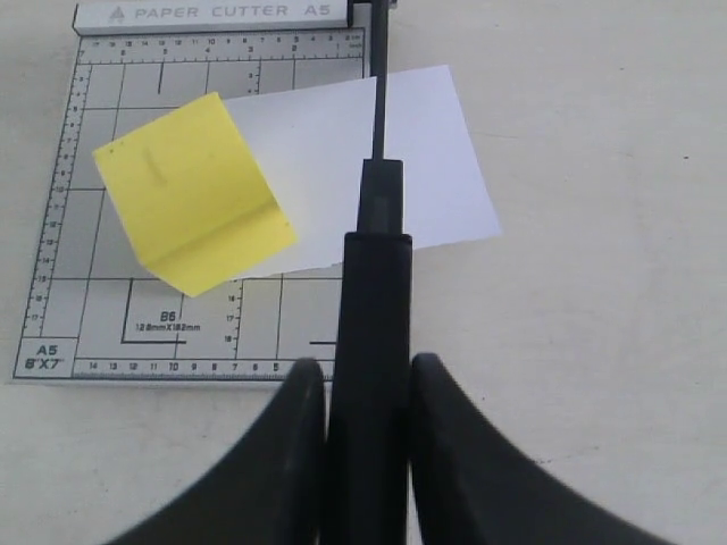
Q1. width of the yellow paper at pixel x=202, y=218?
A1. 6.1 cm.

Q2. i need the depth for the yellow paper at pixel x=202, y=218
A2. 23.2 cm.

